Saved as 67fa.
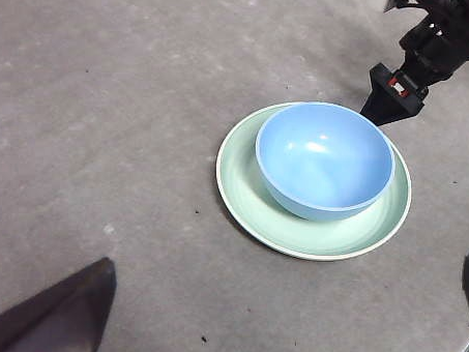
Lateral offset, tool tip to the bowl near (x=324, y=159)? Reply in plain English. In the left-right direction, the bowl near (x=324, y=159) is displaced from the claw by 3.5 cm right.
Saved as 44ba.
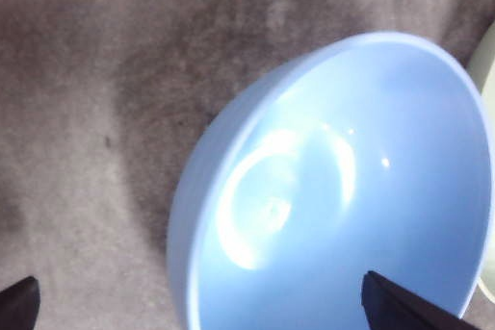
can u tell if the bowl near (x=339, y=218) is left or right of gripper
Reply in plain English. Compared with the jaws, the bowl near (x=339, y=218) is off to the right.
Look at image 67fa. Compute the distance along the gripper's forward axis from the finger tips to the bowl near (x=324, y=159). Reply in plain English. Projected onto the approach axis, the distance from the fingertips to the bowl near (x=324, y=159) comes to 37.1 cm.
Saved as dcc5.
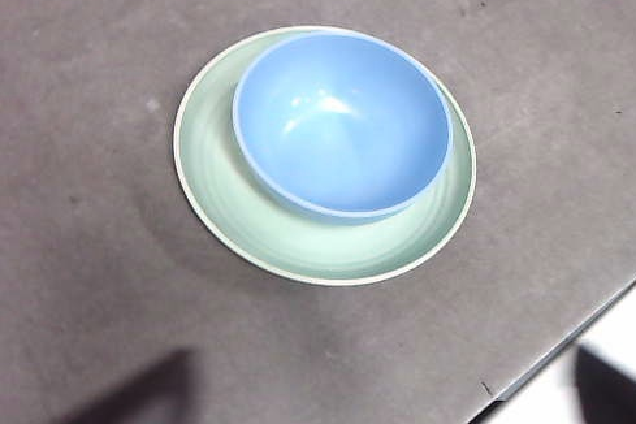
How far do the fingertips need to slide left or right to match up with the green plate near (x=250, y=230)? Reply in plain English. Compared with the fingertips, the green plate near (x=250, y=230) sits off to the side by 8.5 cm left.
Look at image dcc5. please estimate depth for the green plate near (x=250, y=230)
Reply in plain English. The green plate near (x=250, y=230) appears at a camera distance of 37.3 cm.
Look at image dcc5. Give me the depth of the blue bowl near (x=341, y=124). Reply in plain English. The camera is separated from the blue bowl near (x=341, y=124) by 42.3 cm.
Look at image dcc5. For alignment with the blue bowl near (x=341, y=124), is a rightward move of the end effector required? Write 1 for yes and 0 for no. 0
